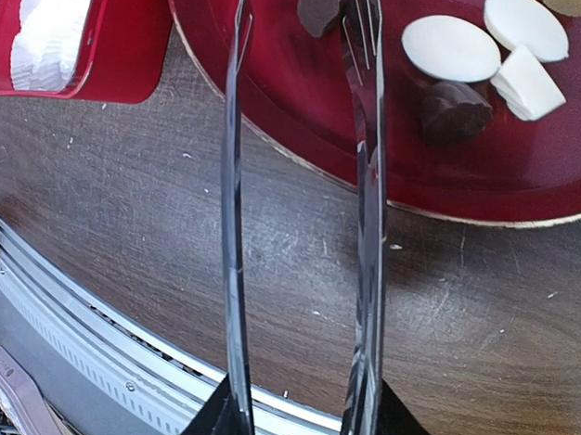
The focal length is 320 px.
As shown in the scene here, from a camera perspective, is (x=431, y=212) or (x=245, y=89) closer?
(x=431, y=212)

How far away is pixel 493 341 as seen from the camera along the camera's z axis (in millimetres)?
132

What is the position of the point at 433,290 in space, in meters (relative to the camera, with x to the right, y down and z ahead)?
(0.069, 0.036, 0.139)

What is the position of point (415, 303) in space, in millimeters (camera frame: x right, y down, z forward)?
(61, 43, 143)

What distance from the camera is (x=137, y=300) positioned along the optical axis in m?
0.21

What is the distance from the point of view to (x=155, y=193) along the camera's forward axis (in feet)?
0.60

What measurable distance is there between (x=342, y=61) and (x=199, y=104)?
0.264 feet

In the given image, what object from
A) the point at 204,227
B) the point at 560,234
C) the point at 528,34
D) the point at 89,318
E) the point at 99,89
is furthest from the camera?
the point at 89,318

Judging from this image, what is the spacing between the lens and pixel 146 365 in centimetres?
22.5

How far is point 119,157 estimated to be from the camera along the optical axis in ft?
0.62

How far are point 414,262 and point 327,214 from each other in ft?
0.16

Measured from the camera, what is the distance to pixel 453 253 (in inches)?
5.22

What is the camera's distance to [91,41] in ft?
0.37

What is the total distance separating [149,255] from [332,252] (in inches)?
4.81

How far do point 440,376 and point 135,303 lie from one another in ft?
0.69

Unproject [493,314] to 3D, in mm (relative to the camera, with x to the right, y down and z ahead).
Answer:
(101, 49, 130)

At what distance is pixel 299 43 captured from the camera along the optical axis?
0.13m

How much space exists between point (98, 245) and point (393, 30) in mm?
241

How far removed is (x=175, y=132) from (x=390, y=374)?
183mm

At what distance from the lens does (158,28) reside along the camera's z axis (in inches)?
5.77

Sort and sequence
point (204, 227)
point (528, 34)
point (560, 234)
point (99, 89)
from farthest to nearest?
1. point (204, 227)
2. point (99, 89)
3. point (560, 234)
4. point (528, 34)

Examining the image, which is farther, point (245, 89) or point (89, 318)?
point (89, 318)
